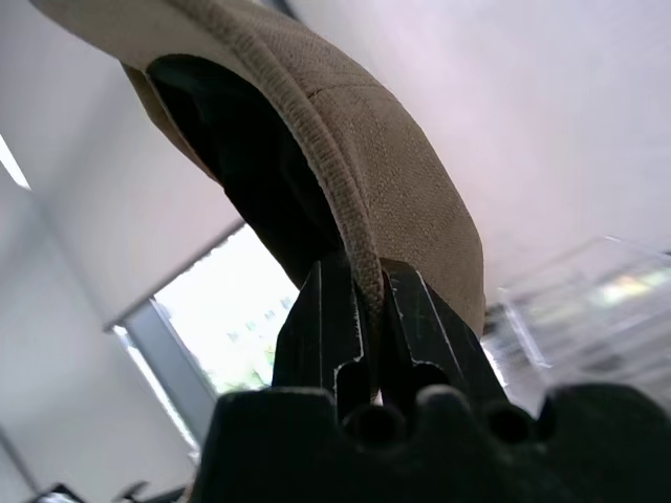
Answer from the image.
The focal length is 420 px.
The spot at (377, 118) from the spot at (312, 127), distance (inches)? Return JSON.
Answer: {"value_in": 1.9}
7 inches — is the spot at (377, 118) closer than that to the camera? Return JSON.
Answer: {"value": true}
The spot at (626, 443) further away than the spot at (356, 211)? Return JSON.
Answer: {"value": false}
What's the distance from my viewpoint to the spot at (280, 20) (inches)? Return JSON.
Answer: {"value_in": 4.7}
Determine the distance from the spot at (626, 443) to the spot at (280, 20). Answer in inches. Return JSON.
Answer: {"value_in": 5.0}
Distance from camera to the spot at (491, 427): does it exceed 4 inches? Return JSON.
Answer: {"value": false}
The spot at (312, 127) is how far from the camera (inches)? Return JSON.
Answer: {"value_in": 3.0}
